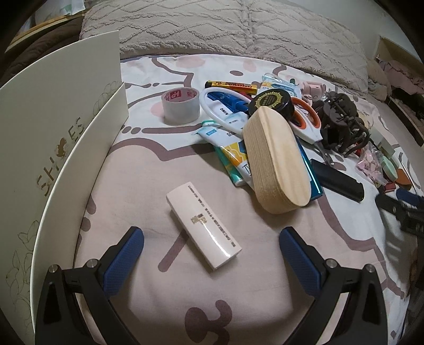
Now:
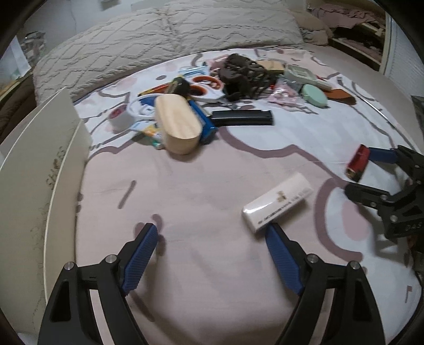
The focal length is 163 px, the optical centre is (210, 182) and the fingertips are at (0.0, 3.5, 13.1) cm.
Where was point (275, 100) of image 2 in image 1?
[363, 168]
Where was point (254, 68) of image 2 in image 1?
[358, 123]
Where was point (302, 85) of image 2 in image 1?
[381, 157]
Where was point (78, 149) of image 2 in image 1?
[106, 125]
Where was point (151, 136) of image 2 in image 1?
[235, 164]
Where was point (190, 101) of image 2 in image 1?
[294, 135]
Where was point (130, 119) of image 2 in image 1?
[193, 112]
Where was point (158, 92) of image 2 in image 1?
[236, 91]
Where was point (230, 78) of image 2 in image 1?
[335, 124]
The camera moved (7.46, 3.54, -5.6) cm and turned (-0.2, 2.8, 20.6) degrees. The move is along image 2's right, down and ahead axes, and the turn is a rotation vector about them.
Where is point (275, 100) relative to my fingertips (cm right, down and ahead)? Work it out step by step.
Same point in image 1: (363, 168)
Lens distortion: too large to triangulate
Estimated depth ~ 20.3 cm
Right of the camera ~ 9.5 cm
Down from the camera ~ -12.0 cm
Offset = (right, down, depth) - fingertips = (9.5, -12.0, 20.3) - (0.0, 3.5, 13.1) = (9.5, -15.5, 7.2) cm
Would the fingertips close on that exact spot? no
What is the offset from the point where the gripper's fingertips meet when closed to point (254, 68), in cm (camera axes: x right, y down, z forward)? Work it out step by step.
Same point in image 1: (358, 123)
Lens distortion: too large to triangulate
Estimated depth ~ 18.6 cm
Right of the camera ~ 6.3 cm
Down from the camera ~ -16.3 cm
Offset = (right, down, depth) - fingertips = (6.3, -16.3, 18.6) - (0.0, 3.5, 13.1) = (6.3, -19.8, 5.5) cm
Would the fingertips close on that exact spot? no
